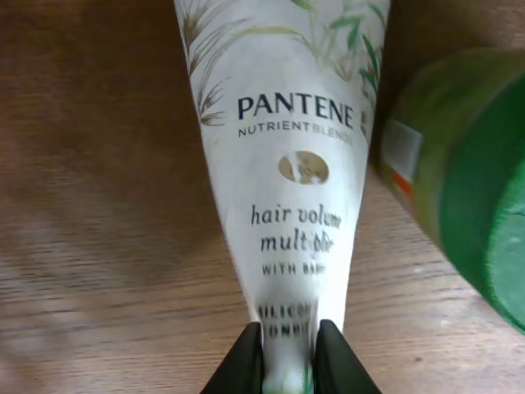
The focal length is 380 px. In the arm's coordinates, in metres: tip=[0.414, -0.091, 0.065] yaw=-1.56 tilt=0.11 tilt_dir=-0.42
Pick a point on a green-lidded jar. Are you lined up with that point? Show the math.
Green-lidded jar: pixel (522, 151)
Going straight down, the gripper lands at: (290, 341)
Error right in the image ≈ 0.043 m
Error up in the image ≈ 0.051 m
Image right, in the arm's axes = (cos(yaw), sin(yaw)) = (cos(-1.56), sin(-1.56)) = (0.011, -1.000)
Image up, in the arm's axes = (-sin(yaw), cos(yaw)) = (1.000, 0.011)
Move = error right × image right + error up × image up = 0.043 × (0.011, -1.000) + 0.051 × (1.000, 0.011) = (0.051, -0.042) m
Target = tip + move = (0.414, -0.091) + (0.051, -0.042) = (0.465, -0.133) m
Distance to move = √(0.051² + (-0.042)²) = 0.066 m
Lined up (within 0.02 m)? 0.066 ≥ 0.02, so no
